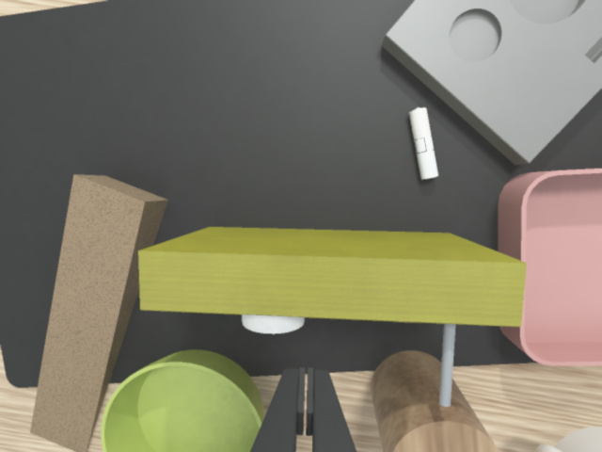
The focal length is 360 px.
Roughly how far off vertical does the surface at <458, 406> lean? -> Roughly 1 degree
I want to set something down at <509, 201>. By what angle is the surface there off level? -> Roughly 90 degrees
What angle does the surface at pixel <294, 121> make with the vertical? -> Roughly 90 degrees
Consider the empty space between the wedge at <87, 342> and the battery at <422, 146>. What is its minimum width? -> Roughly 0.17 m
